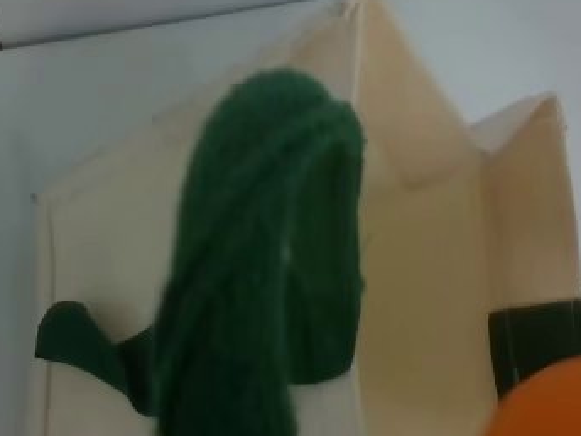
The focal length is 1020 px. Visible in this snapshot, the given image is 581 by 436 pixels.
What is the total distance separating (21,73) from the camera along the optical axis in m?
0.534

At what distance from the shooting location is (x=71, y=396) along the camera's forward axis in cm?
47.3

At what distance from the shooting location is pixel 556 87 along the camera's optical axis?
1.792 feet

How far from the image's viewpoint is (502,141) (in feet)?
1.728

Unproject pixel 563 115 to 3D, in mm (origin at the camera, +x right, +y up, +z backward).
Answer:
(137, 51, -539)

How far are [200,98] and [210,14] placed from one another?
70mm

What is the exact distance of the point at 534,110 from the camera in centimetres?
52.6

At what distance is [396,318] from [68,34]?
23.6cm

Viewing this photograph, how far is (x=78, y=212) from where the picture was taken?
504 mm

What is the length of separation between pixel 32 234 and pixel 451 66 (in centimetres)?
23.2

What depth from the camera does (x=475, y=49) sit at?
1.806 ft

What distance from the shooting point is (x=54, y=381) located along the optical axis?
1.571ft

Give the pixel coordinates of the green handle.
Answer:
(257, 359)

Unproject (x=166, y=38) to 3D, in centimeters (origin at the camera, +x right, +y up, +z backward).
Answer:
(-6.6, 9.5, -54.4)

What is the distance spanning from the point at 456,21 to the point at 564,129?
0.080 m
